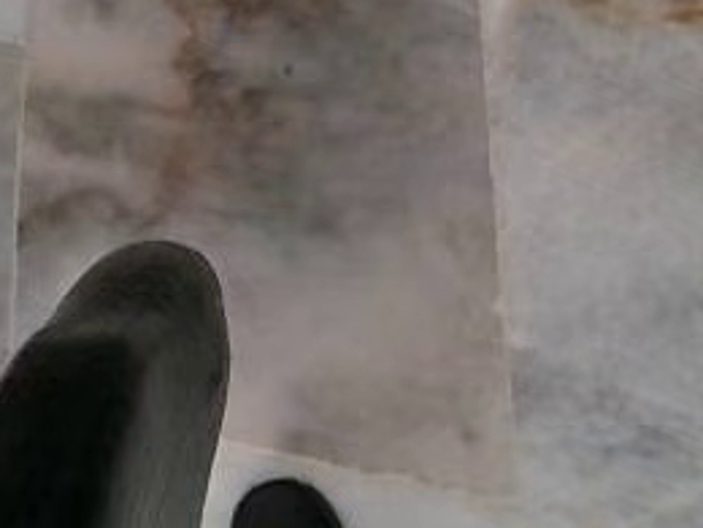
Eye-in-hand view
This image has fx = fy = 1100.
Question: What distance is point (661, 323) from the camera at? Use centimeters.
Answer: approx. 71.3 centimeters

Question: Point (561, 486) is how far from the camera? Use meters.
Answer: approx. 0.696 meters

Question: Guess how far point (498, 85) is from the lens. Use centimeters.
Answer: approx. 74.7 centimeters

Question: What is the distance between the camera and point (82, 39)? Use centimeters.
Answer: approx. 76.5 centimeters

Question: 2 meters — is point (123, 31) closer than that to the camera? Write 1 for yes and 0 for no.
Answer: 1

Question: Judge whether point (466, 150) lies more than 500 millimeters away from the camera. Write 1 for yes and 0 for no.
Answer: 1

